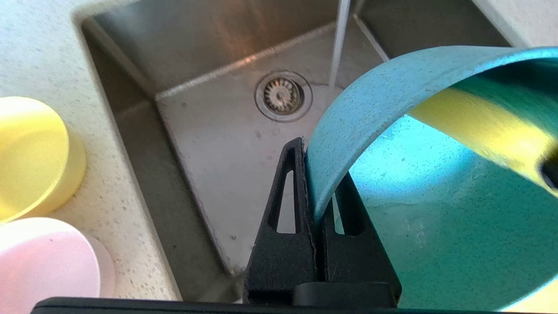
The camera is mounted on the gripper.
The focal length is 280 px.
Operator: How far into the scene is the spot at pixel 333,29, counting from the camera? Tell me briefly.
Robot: Approximately 64.7 cm.
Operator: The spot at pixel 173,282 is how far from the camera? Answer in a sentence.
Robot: That's 27.4 cm.
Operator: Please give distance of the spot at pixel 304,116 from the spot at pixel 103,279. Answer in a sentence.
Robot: My estimate is 45.1 cm.
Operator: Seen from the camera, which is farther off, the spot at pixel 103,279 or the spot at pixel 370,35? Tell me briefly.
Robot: The spot at pixel 370,35, I'd say.
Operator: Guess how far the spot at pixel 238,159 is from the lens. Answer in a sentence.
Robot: It's 55.0 cm away.
